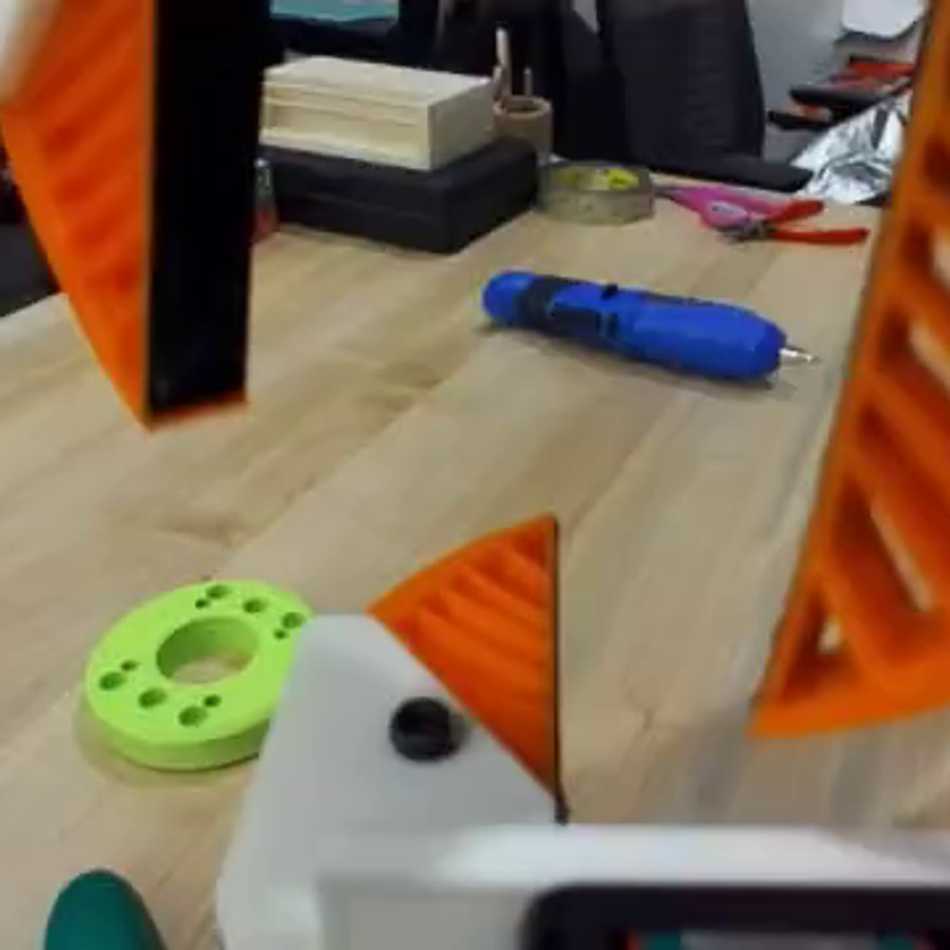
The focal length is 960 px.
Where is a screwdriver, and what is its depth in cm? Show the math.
Location: (634, 325)
Endpoints: (480, 301), (810, 357)
Size in pixels = sqrt((810 - 480)^2 + (357 - 301)^2) = 335 px
Actual size: about 22.5 cm
Depth = focal length * actual size / size in pixels = 960 * 22.5 / 335 = 64.5 cm
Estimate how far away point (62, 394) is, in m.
0.57
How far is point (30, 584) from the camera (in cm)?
43.1
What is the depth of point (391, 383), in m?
0.60
